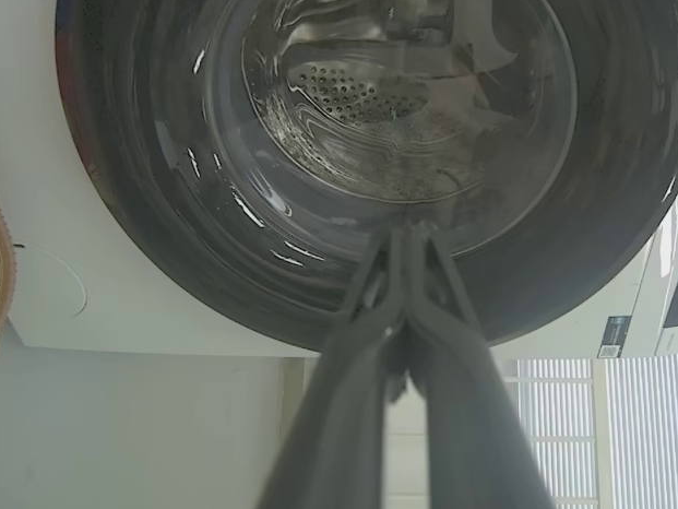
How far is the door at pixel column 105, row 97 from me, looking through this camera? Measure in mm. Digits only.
429
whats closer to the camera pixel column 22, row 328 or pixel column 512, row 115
pixel column 512, row 115
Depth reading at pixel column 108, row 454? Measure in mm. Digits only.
938
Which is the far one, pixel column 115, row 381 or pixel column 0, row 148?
pixel column 115, row 381
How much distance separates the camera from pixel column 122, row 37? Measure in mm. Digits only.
400
